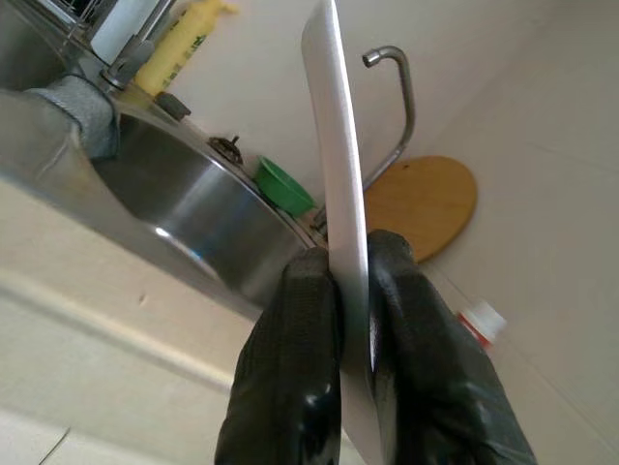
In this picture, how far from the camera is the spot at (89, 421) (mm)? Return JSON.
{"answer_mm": 227}

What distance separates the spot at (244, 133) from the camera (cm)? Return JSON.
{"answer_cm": 74.5}

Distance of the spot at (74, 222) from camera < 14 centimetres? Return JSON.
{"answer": false}

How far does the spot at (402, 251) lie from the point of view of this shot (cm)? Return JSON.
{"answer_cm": 8.0}

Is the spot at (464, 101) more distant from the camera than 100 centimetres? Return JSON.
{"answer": false}

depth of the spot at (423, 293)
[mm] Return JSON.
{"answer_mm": 68}

